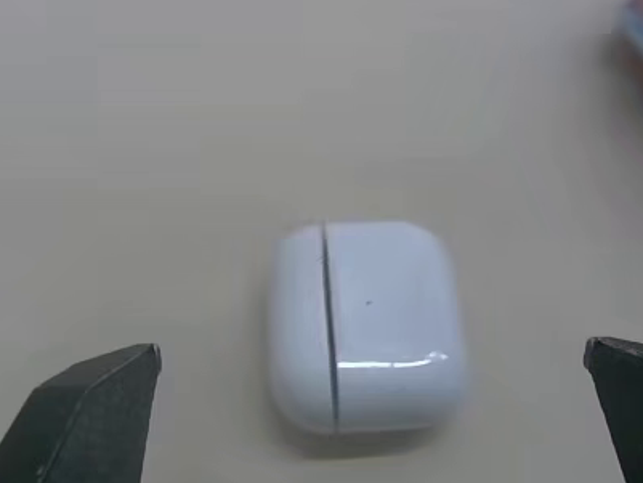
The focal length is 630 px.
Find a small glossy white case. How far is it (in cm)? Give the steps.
Location: (364, 332)
Endpoints: (269, 330), (460, 323)
Apparent span = sqrt((460 - 269)**2 + (330 - 323)**2) = 191 px
Physical span ~ 4.5 cm
Depth = focal length * physical span / apparent span = 630 * 4.5 / 191 = 14.8 cm
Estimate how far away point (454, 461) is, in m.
0.143
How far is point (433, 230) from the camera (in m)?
0.180
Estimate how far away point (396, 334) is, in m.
0.144
